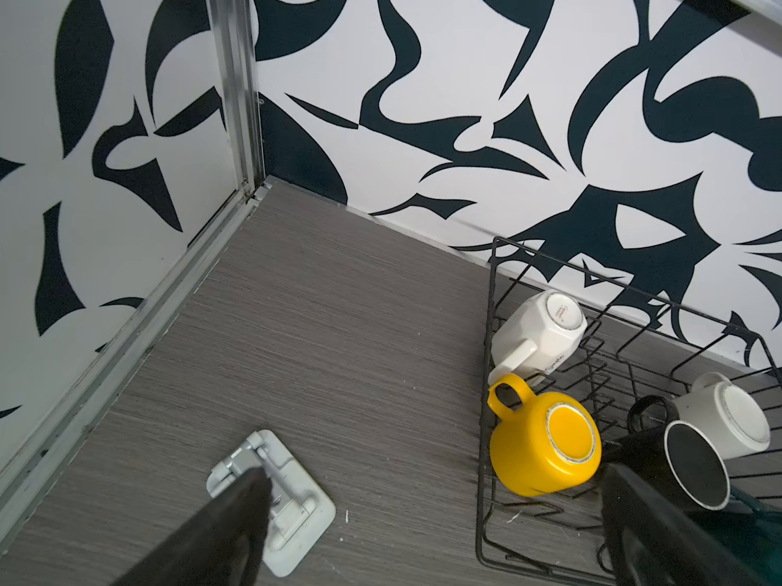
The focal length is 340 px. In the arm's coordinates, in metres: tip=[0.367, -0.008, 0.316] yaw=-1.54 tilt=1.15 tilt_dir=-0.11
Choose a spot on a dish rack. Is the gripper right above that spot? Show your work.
Dish rack: at (541, 537)
Going straight down, the gripper lands at: (332, 552)
Gap right in the image ≈ 0.228 m
Gap up in the image ≈ 0.015 m
Image right, in the arm's axes = (cos(yaw), sin(yaw)) = (cos(-1.54), sin(-1.54)) = (0.031, -1.000)
Image up, in the arm's axes = (-sin(yaw), cos(yaw)) = (1.000, 0.031)
Move = gap right · image right + gap up · image up = 0.228 · (0.031, -1.000) + 0.015 · (1.000, 0.031) = (0.022, -0.228) m
Target = tip + move = (0.367, -0.008) + (0.022, -0.228) = (0.389, -0.236) m
Length of the move = √(0.022² + (-0.228)²) = 0.229 m
Lined up (within 0.02 m)? 0.229 ≥ 0.02, so no
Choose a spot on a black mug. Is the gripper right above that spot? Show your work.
Black mug: at (670, 454)
Going straight down, the gripper lands at: (332, 552)
Gap right in the image ≈ 0.312 m
Gap up in the image ≈ 0.073 m
Image right, in the arm's axes = (cos(yaw), sin(yaw)) = (cos(-1.54), sin(-1.54)) = (0.031, -1.000)
Image up, in the arm's axes = (-sin(yaw), cos(yaw)) = (1.000, 0.031)
Move = gap right · image right + gap up · image up = 0.312 · (0.031, -1.000) + 0.073 · (1.000, 0.031) = (0.083, -0.310) m
Target = tip + move = (0.367, -0.008) + (0.083, -0.310) = (0.450, -0.318) m
Length of the move = √(0.083² + (-0.310)²) = 0.321 m
Lined up (within 0.02 m)? 0.321 ≥ 0.02, so no
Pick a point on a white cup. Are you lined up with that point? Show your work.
White cup: at (537, 337)
Going straight down, the gripper lands at: (332, 552)
Gap right in the image ≈ 0.182 m
Gap up in the image ≈ 0.179 m
Image right, in the arm's axes = (cos(yaw), sin(yaw)) = (cos(-1.54), sin(-1.54)) = (0.031, -1.000)
Image up, in the arm's axes = (-sin(yaw), cos(yaw)) = (1.000, 0.031)
Move = gap right · image right + gap up · image up = 0.182 · (0.031, -1.000) + 0.179 · (1.000, 0.031) = (0.185, -0.176) m
Target = tip + move = (0.367, -0.008) + (0.185, -0.176) = (0.552, -0.184) m
Length of the move = √(0.185² + (-0.176)²) = 0.255 m
Lined up (within 0.02 m)? 0.255 ≥ 0.02, so no
